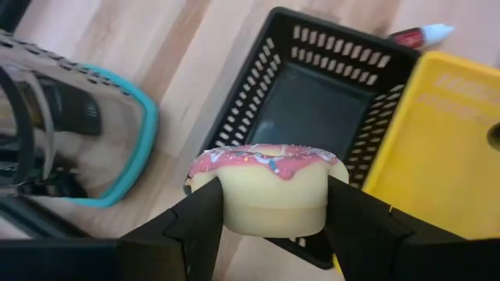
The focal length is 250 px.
### Which way should the yellow basket seen at <445, 148> slide to get farther from the centre of the photo, left or right?
1) right
2) left
1

### After mirroring the image left-to-right, is the yellow basket seen at <445, 148> on the left or right side?
1) right
2) left
2

